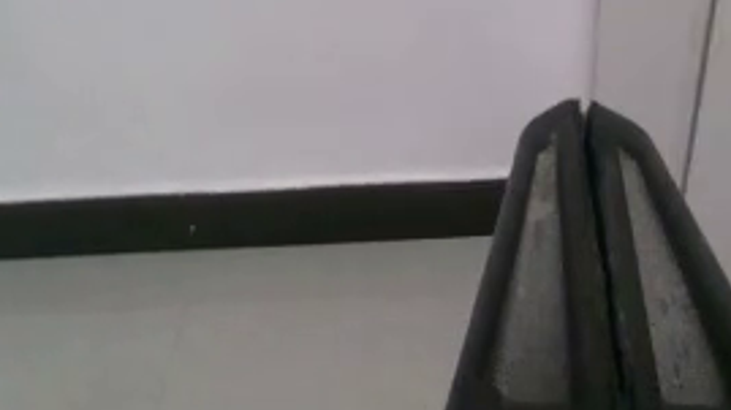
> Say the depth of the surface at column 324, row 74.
Looks like 86.8 centimetres.
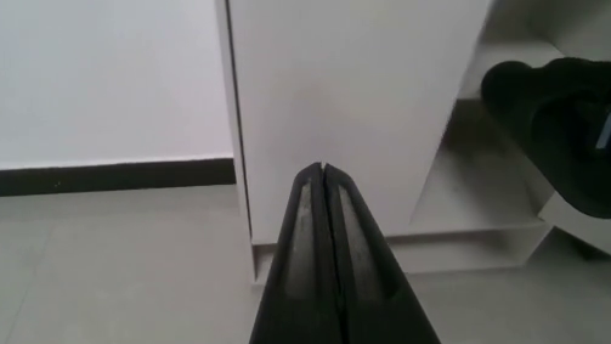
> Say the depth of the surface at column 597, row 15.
Looks like 60.9 centimetres.
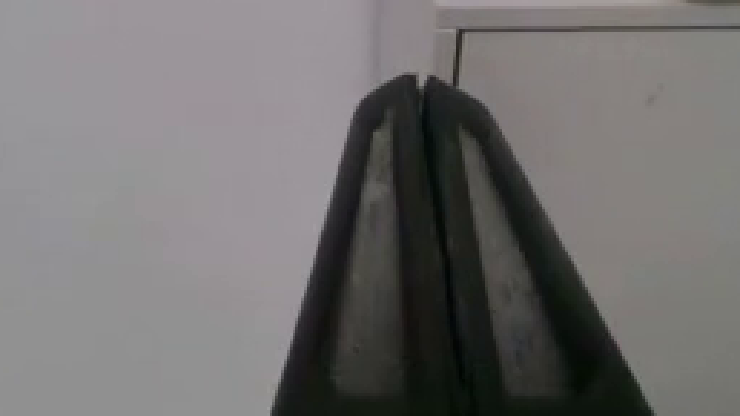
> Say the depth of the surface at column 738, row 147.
Looks like 45.8 centimetres.
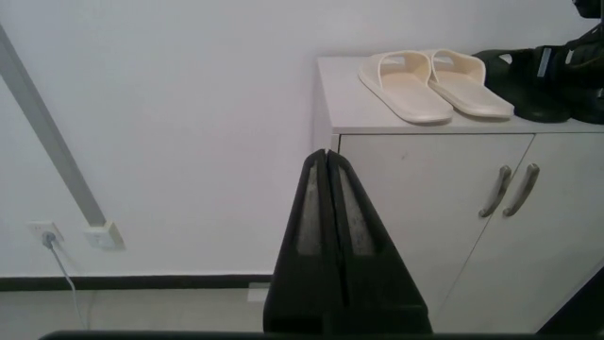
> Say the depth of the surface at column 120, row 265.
Looks like 102.4 centimetres.
